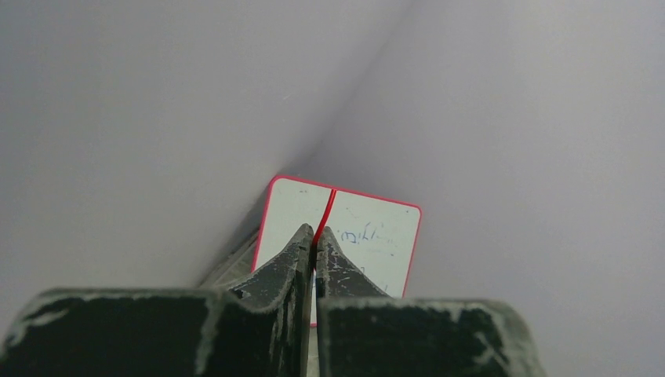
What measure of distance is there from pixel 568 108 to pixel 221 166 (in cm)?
73.4

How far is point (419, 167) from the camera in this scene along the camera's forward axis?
2.840ft

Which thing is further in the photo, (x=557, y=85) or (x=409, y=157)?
(x=409, y=157)

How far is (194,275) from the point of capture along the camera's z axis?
0.596 m

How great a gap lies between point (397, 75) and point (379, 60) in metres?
0.056

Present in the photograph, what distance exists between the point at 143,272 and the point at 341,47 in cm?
40.1

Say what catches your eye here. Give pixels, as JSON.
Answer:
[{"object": "red wire", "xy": [329, 204]}]

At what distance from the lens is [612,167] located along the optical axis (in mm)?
733

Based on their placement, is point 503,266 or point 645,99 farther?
point 503,266

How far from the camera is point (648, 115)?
26.89 inches

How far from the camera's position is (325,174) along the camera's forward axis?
3.125ft

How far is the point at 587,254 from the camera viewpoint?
810 mm

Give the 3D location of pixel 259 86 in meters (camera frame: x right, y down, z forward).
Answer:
(-0.072, -0.105, 0.342)

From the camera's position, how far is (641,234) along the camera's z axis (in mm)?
760

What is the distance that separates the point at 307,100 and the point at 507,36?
0.489 m

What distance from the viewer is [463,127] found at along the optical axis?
2.625ft

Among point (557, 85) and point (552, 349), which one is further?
point (552, 349)

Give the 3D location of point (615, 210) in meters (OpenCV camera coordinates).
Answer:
(0.644, 0.046, 0.760)
